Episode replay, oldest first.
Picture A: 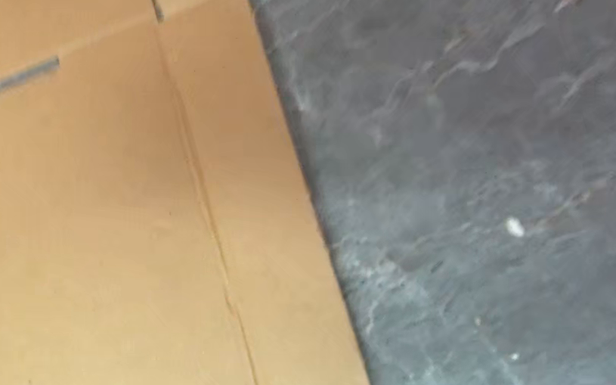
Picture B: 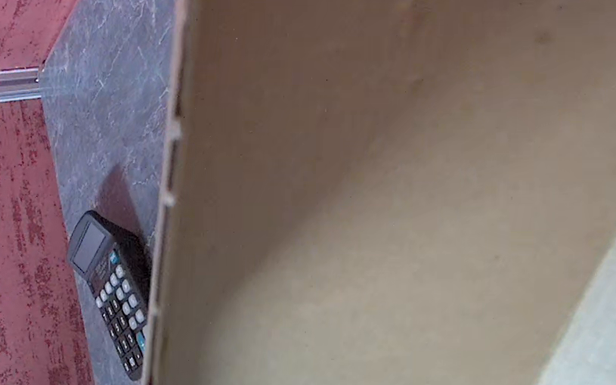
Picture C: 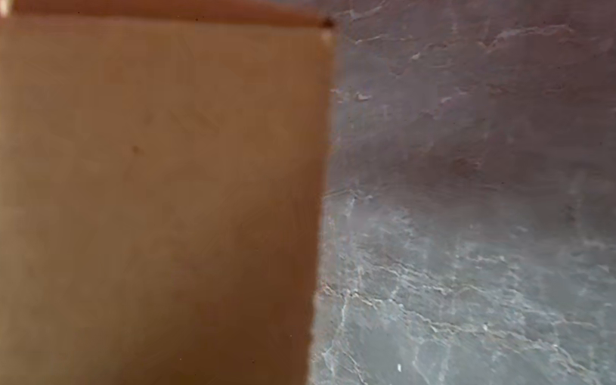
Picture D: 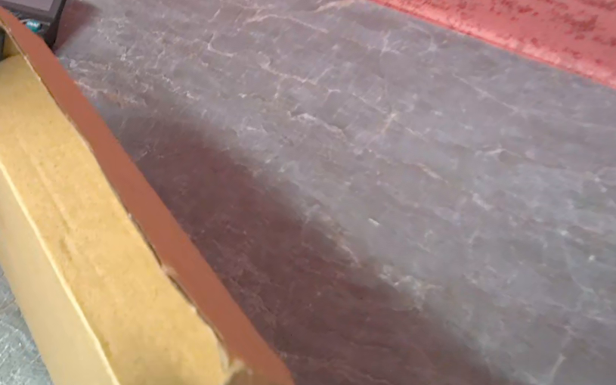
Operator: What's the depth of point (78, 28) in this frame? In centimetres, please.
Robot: 47.1 cm.
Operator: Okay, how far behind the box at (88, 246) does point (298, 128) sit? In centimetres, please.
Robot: 25.0 cm.
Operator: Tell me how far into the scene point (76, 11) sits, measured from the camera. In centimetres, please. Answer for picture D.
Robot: 49.0 cm.
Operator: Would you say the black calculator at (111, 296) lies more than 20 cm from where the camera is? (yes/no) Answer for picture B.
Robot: Yes.
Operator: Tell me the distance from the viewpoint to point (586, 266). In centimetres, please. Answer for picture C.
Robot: 28.3 cm.
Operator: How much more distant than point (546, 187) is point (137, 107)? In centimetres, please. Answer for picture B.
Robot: 28.0 cm.
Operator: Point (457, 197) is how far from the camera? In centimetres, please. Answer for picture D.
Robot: 37.8 cm.
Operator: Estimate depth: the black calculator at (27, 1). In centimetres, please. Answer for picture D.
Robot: 43.7 cm.
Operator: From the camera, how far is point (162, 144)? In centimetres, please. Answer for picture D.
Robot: 38.1 cm.
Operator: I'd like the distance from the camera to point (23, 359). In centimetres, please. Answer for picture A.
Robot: 20.4 cm.
